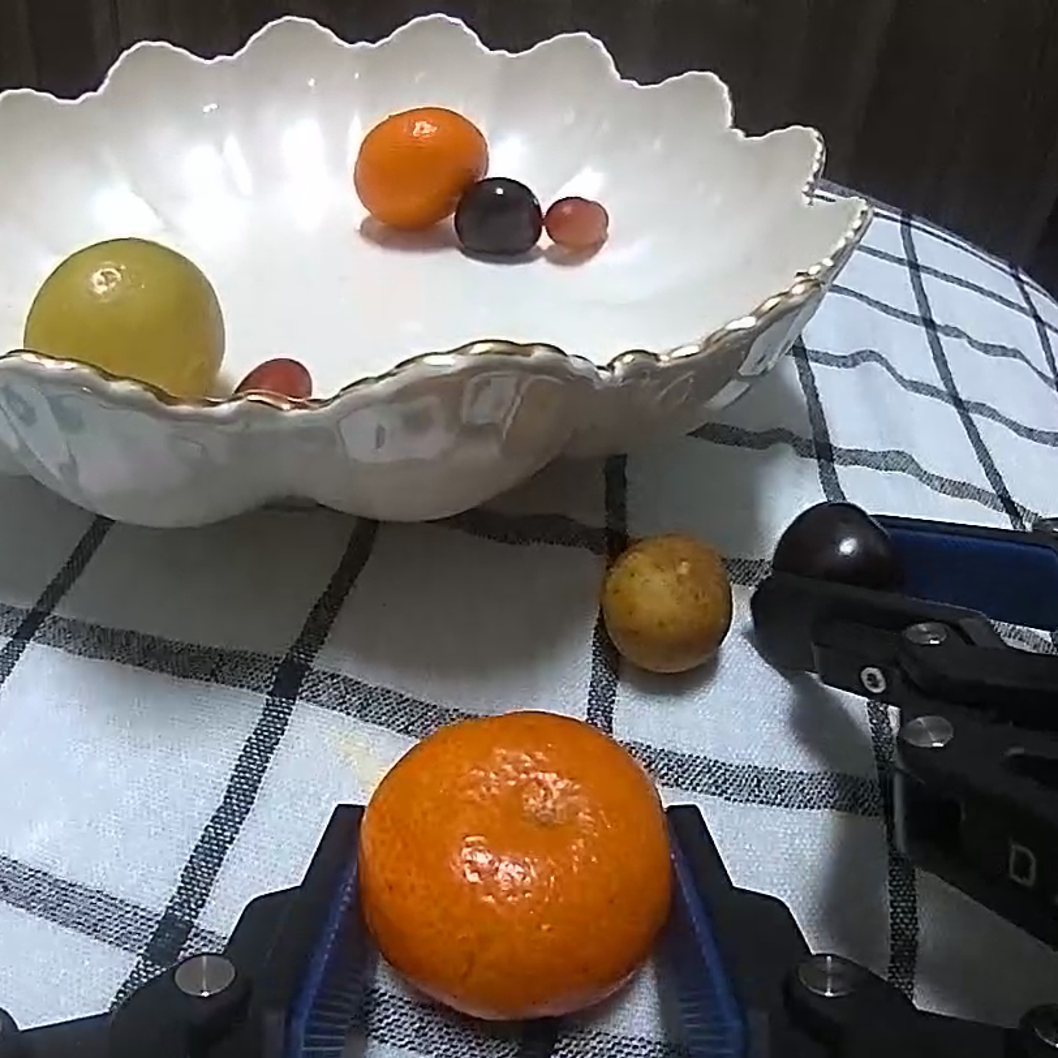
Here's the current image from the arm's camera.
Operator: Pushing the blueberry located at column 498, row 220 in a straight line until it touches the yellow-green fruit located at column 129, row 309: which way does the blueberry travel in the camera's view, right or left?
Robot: Left.
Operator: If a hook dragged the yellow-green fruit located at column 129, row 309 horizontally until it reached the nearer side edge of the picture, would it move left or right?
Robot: Left.
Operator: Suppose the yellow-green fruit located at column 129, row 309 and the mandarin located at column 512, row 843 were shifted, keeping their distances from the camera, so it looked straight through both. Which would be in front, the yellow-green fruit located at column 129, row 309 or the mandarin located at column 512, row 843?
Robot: The mandarin.
